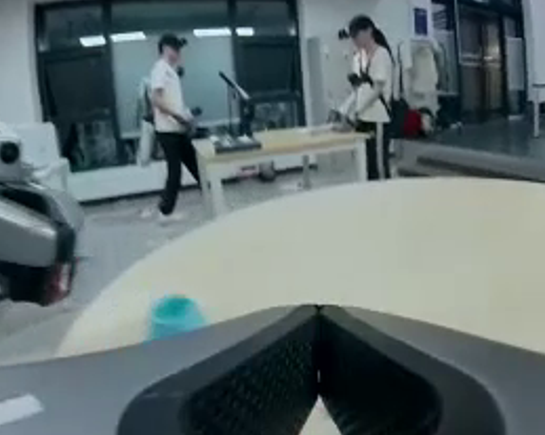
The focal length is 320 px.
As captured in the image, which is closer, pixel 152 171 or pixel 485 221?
pixel 485 221

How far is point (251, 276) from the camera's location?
495 millimetres

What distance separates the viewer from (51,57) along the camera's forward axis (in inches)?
133.11

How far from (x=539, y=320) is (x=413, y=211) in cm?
37.9

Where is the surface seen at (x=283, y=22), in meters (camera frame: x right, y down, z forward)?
(0.089, -2.784, 4.010)

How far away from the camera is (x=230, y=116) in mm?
4293

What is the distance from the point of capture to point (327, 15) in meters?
3.849

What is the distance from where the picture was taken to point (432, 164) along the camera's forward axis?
3566 mm

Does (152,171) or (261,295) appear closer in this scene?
(261,295)

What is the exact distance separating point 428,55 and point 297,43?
6.840 feet

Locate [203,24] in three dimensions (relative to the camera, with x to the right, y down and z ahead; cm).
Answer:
(-101.0, -253.9, 376.2)

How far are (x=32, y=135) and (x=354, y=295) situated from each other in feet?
6.802

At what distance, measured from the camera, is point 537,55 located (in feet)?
16.204

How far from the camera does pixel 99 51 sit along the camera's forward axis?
352.3 centimetres

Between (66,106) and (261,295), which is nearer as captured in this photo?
(261,295)

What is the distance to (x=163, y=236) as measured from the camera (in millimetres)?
2839

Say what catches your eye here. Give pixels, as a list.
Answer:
- bottle (175, 318)

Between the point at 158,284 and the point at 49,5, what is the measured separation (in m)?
4.658
